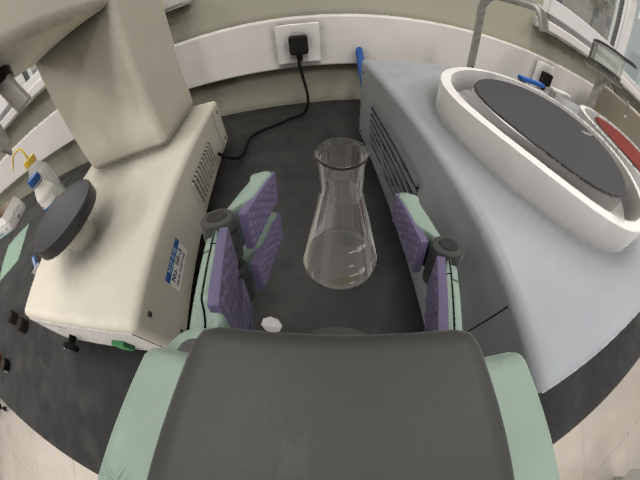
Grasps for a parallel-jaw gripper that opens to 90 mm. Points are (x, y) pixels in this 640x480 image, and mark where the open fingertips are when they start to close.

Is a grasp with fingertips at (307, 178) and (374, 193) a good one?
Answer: Yes

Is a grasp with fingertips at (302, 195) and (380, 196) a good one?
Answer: Yes

